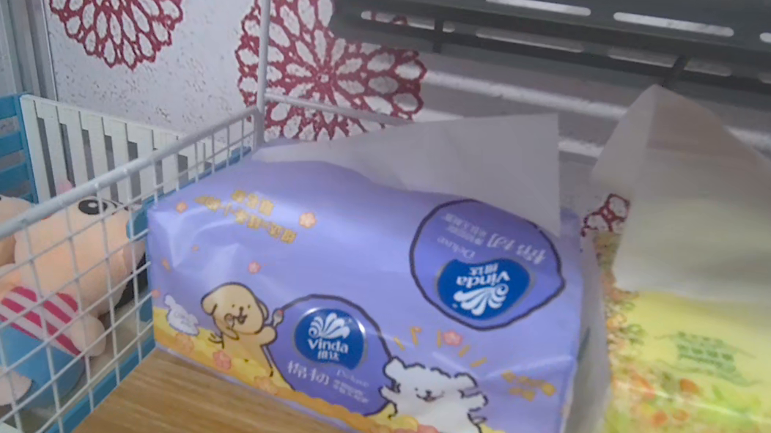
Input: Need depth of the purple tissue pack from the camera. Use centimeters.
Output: about 15 cm
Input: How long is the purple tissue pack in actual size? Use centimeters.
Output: about 14 cm
